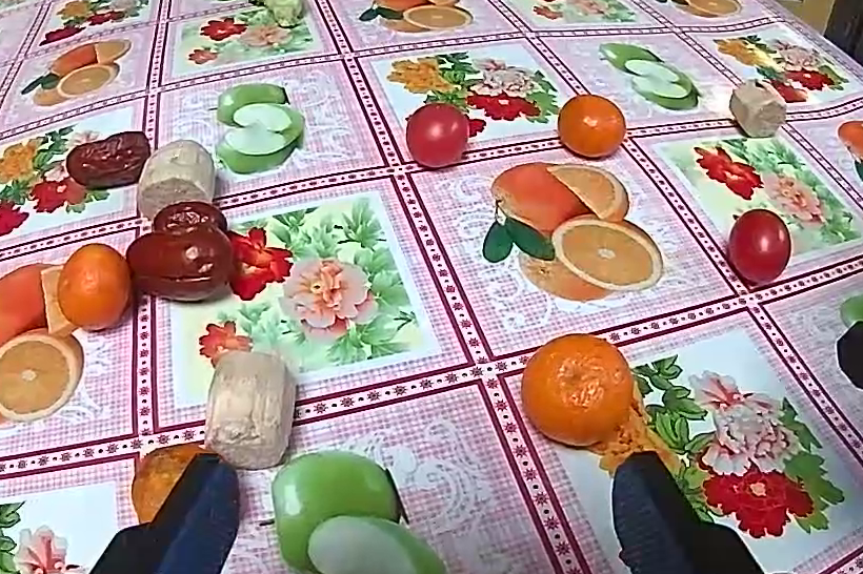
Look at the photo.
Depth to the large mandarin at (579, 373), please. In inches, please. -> 7.8 in
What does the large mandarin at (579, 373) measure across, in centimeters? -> 3.7 cm
